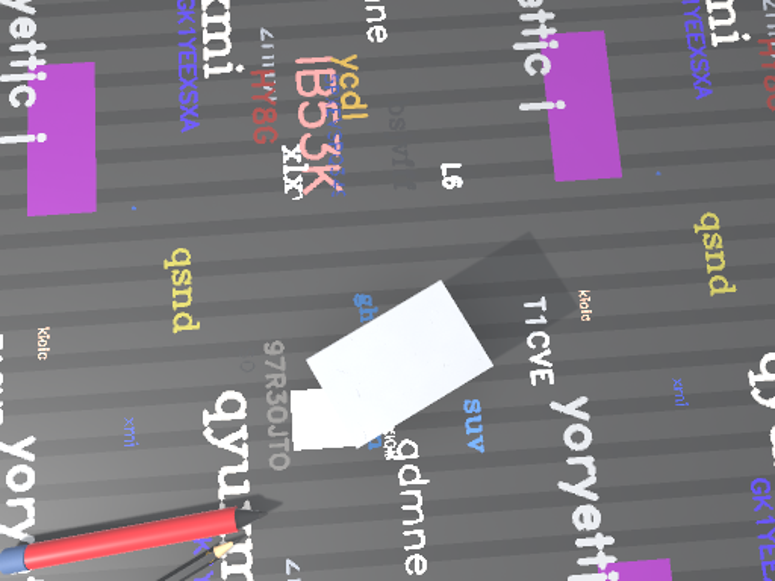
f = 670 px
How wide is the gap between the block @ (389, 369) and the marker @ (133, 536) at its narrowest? approximately 0.06 meters
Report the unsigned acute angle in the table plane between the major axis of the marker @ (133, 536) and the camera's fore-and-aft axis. approximately 76 deg
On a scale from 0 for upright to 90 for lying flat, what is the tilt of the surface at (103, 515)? approximately 90 deg
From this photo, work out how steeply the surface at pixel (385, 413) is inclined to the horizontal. approximately 0 deg
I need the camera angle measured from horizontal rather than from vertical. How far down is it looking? approximately 82 deg
